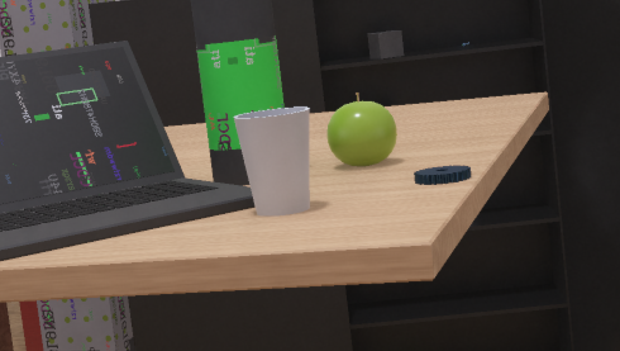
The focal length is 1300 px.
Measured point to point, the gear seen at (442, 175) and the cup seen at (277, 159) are 0.2 m apart.
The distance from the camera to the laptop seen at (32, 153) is 1.4 m.
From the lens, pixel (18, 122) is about 1.4 m away.
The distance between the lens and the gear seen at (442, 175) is 1.3 m.
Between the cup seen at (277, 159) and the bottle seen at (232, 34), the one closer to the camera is the cup.
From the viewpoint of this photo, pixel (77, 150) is 1.4 m away.
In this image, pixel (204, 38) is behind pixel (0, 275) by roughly 0.3 m.
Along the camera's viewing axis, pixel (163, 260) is 1.1 m out.
